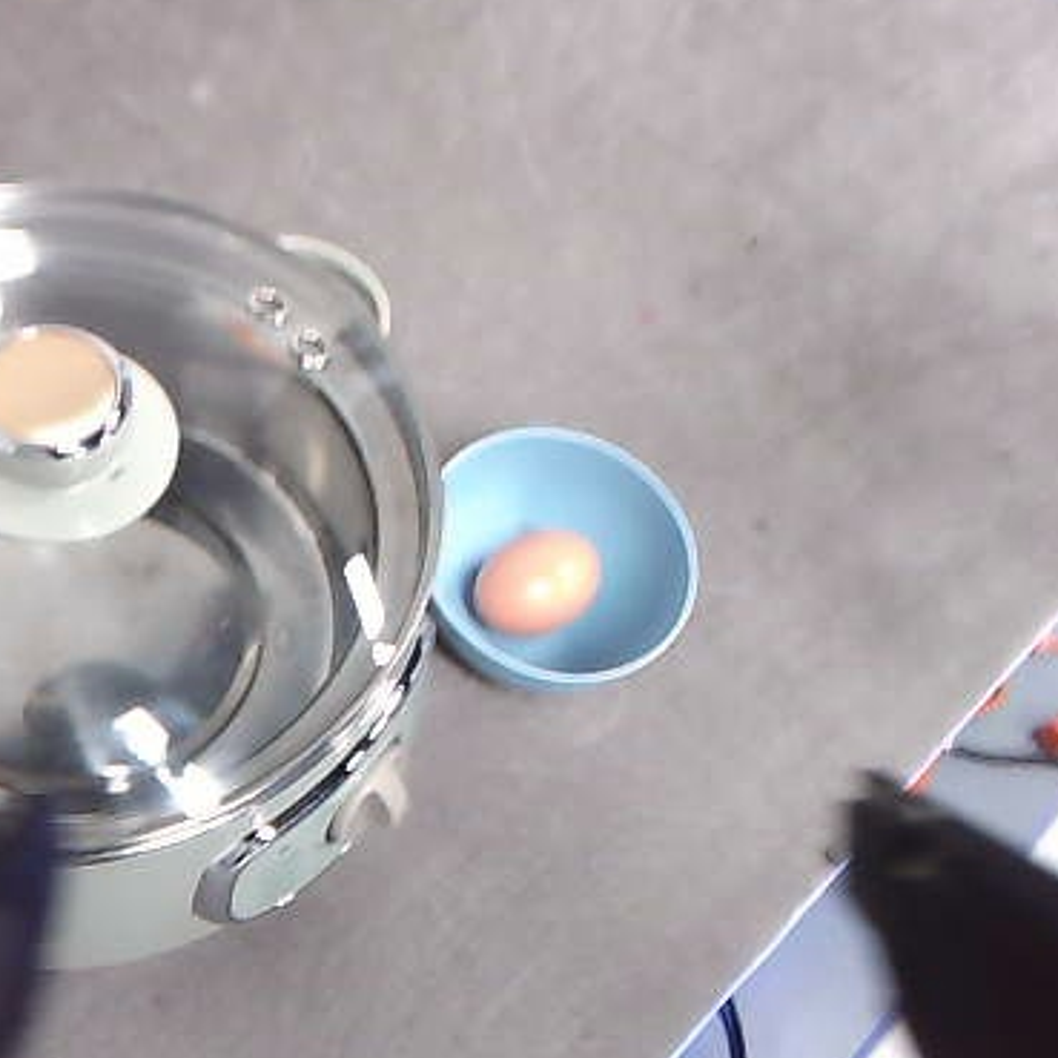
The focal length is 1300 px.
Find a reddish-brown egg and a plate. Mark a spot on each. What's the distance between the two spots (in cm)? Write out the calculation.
Reddish-brown egg: pixel (537, 580), depth ~ 53.9 cm
Plate: pixel (623, 511), depth ~ 56.4 cm
Gap in the image plane ~ 4.9 cm
Depth gap = 56.4 - 53.9 = 2.5 cm
Straight-line distance = sqrt(gap in the image plane**2 + depth gap**2) = sqrt(4.9**2 + 2.5**2) = 5.5 cm
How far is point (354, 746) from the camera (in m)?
0.408
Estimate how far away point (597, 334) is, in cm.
66.9
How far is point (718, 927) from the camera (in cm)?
52.6
